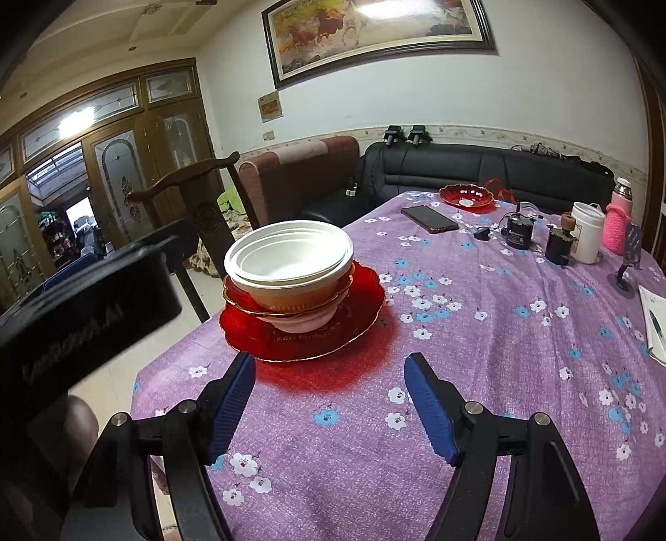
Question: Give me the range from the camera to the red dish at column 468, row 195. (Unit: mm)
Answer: approximately 646 mm

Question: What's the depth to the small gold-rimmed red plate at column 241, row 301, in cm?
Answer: approximately 26.7 cm

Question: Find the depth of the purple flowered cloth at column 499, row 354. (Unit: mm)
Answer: approximately 235 mm

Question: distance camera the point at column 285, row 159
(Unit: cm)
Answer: approximately 131.1 cm

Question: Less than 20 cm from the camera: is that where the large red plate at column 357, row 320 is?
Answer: no

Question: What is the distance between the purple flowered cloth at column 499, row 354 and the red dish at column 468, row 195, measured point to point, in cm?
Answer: approximately 58.3 cm

